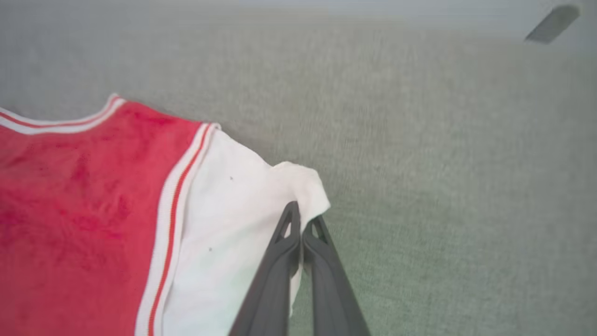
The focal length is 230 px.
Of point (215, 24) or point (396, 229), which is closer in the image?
point (396, 229)

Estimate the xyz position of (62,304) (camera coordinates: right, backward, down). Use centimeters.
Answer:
(-15.2, -14.0, 8.9)

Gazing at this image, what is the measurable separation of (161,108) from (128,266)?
0.120 metres

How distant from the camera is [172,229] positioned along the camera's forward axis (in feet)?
0.485

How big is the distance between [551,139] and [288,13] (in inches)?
9.60

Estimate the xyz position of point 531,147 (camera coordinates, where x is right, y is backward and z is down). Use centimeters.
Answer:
(17.1, -16.3, -1.4)

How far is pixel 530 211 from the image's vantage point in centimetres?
15.0

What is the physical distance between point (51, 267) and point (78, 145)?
0.303 ft

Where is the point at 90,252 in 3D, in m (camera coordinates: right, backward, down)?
(-0.138, -0.149, 0.056)

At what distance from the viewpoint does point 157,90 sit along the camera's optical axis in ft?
0.643

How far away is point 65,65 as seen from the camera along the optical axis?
0.726 ft

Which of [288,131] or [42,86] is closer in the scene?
[288,131]

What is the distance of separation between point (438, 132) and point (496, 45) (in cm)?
11.3

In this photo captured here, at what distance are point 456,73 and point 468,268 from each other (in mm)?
149

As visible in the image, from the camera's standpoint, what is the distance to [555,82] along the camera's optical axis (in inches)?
7.14

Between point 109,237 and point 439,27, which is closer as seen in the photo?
point 109,237

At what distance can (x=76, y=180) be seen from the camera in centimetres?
16.8

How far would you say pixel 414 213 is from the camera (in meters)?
0.152

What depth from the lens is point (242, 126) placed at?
178 mm

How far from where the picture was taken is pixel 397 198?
15.6 cm

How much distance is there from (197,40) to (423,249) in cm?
25.4
